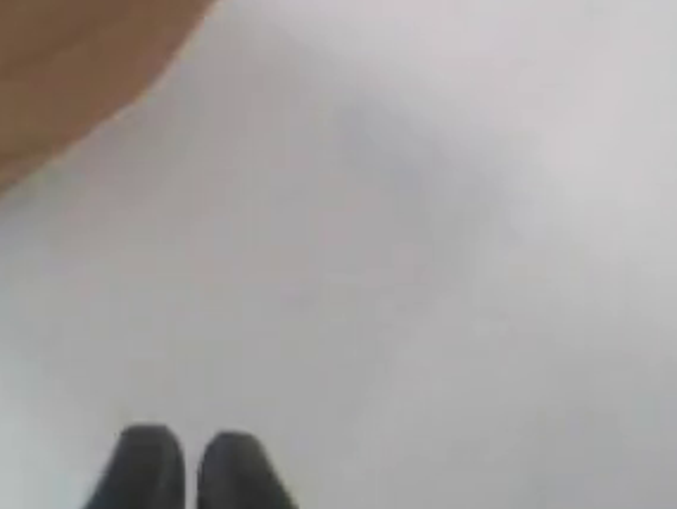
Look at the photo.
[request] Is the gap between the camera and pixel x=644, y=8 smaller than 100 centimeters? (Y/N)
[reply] Y
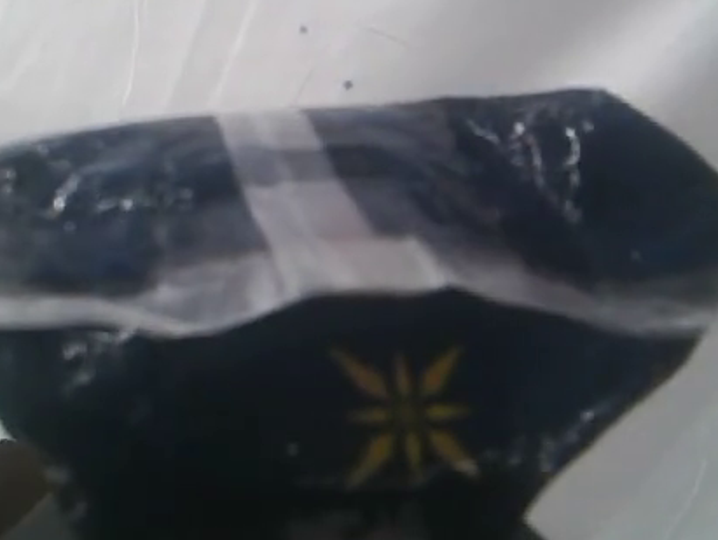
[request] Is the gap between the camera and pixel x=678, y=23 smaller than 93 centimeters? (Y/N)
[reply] Y
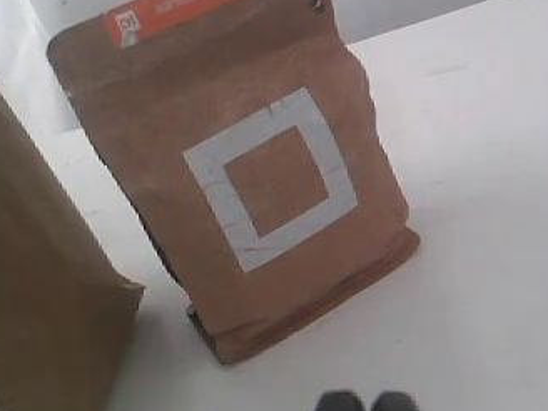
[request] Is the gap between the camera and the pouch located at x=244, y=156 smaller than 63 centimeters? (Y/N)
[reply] Y
